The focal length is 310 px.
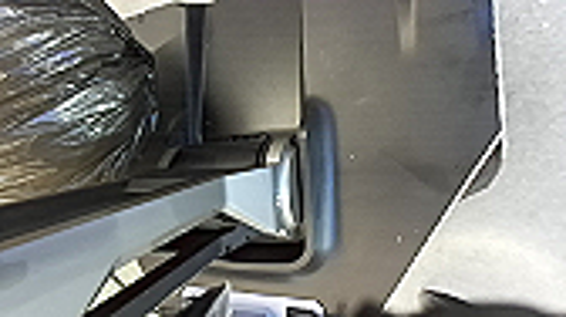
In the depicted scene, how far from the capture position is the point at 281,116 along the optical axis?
0.438m

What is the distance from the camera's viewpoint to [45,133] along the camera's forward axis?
259 mm

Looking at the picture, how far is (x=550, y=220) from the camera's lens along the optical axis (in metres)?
0.575

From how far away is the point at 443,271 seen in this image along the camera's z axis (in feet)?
2.118

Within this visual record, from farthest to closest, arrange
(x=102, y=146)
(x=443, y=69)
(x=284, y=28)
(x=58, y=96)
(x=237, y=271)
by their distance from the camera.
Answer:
(x=284, y=28)
(x=237, y=271)
(x=443, y=69)
(x=102, y=146)
(x=58, y=96)

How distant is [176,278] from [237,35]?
1.287 ft

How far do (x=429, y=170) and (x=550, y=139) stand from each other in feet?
1.279

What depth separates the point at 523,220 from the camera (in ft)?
1.929

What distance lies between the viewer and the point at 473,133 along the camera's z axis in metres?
0.344

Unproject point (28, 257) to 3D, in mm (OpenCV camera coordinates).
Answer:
(-102, 40, 122)

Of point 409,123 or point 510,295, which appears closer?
point 409,123

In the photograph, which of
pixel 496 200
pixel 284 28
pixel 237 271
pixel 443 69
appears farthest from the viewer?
pixel 496 200

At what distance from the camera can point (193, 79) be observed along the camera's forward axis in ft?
1.610

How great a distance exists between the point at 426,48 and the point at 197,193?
320 millimetres

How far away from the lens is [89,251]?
0.147 metres

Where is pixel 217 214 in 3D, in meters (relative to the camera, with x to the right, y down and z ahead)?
(-0.051, 0.044, 0.239)

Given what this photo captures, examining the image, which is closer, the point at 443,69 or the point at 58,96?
the point at 58,96

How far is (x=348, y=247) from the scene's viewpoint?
382 mm

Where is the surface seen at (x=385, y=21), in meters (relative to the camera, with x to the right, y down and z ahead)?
(0.131, -0.173, 0.384)

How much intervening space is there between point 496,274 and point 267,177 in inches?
22.84

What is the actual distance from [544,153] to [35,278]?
0.741 metres

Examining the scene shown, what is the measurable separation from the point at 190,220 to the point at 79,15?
0.753ft
